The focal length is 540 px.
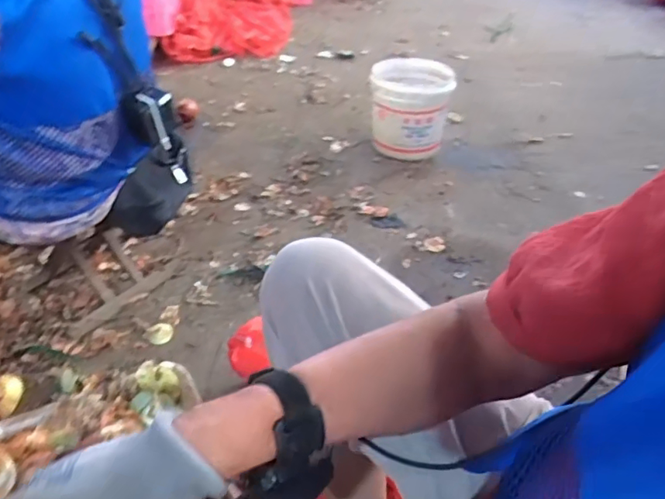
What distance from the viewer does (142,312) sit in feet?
3.762

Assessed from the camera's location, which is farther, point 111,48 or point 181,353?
point 181,353

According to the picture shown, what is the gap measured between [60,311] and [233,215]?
18.68 inches

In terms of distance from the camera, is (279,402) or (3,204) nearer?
(279,402)

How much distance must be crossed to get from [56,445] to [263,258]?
71.3 cm

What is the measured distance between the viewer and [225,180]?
154.4cm

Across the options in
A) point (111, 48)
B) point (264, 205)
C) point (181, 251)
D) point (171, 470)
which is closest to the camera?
point (171, 470)

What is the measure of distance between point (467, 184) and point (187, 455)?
4.691 ft

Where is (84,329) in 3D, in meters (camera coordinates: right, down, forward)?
(-0.484, 0.157, 1.052)

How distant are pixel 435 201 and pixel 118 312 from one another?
0.868m

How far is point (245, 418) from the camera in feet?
1.049

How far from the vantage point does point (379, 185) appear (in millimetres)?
1575

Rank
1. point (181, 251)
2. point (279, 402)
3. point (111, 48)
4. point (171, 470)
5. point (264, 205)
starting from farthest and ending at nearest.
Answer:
point (264, 205) → point (181, 251) → point (111, 48) → point (279, 402) → point (171, 470)

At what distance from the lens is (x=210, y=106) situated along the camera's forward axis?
1.983 m

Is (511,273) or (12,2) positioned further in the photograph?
(12,2)

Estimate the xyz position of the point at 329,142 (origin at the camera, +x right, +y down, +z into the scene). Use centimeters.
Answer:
(-0.9, -35.4, 178.8)

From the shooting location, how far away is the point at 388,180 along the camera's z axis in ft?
5.258

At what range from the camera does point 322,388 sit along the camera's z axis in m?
0.351

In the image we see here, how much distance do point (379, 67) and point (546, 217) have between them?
69.8 centimetres

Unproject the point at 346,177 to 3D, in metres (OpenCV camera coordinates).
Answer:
(0.041, -0.217, 1.615)

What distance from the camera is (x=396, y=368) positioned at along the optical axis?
371mm

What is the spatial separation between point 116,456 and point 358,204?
1193 millimetres

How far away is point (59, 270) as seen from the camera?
119.4cm
